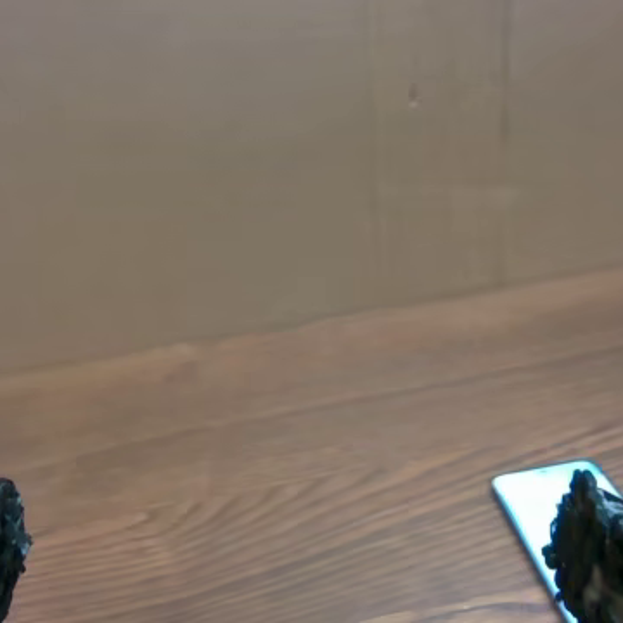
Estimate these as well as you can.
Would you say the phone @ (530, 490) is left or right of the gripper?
right
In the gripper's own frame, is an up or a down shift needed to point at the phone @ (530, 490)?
down
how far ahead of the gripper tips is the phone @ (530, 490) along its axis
8.6 in
